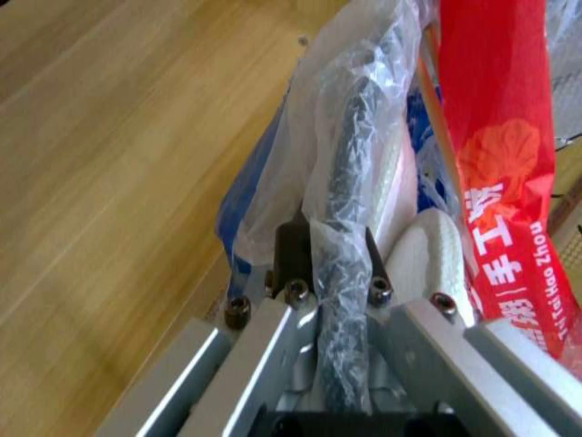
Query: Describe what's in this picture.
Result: A metal gripper is closed around a dark item in clear plastic wrap, with other packaging and pale rounded objects behind it and a wood-grain surface to the left.
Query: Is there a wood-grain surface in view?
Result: Yes, on the left.
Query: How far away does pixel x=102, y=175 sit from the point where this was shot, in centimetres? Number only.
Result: 32.1
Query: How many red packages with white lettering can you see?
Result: There is one, on the right.
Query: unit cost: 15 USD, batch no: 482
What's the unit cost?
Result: 15 USD
